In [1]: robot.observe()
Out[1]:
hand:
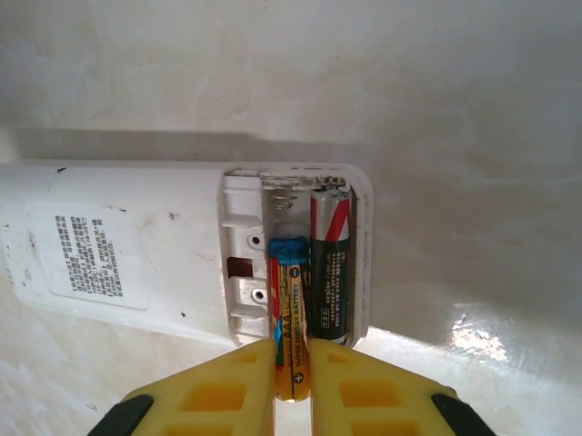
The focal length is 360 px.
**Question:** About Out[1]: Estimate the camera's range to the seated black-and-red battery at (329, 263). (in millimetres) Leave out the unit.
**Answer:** 87

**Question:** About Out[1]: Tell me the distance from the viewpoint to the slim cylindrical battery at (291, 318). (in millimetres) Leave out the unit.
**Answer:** 90

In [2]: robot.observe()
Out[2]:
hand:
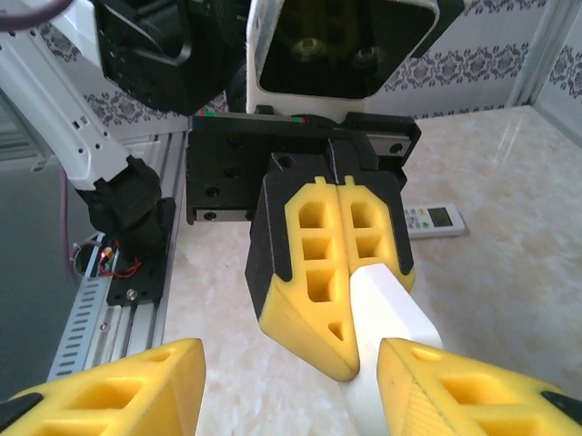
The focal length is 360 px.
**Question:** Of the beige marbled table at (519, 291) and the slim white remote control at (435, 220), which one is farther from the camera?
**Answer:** slim white remote control

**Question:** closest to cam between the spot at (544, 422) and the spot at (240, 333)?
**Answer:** spot at (544, 422)

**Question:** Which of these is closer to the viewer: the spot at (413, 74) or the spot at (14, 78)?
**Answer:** spot at (14, 78)

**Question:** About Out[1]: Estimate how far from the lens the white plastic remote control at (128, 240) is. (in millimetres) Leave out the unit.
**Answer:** 101

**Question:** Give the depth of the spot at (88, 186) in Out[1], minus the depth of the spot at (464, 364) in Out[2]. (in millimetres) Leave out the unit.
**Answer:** 27

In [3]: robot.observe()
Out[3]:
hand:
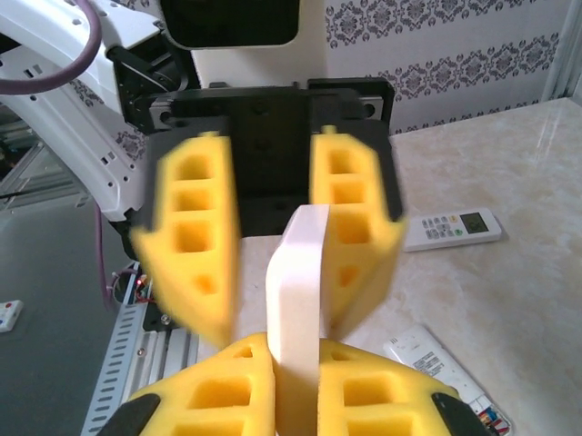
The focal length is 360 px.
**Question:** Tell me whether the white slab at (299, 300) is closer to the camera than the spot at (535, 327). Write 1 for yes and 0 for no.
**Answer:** 1

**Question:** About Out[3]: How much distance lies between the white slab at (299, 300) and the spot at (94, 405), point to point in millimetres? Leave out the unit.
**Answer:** 468

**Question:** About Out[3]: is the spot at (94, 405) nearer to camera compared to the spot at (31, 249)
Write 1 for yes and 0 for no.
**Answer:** 1

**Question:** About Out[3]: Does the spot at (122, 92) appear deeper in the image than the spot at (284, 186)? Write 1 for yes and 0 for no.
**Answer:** 1

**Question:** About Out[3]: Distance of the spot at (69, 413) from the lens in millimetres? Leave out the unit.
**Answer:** 422

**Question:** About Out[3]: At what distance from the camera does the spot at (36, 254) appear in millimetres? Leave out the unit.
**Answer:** 654

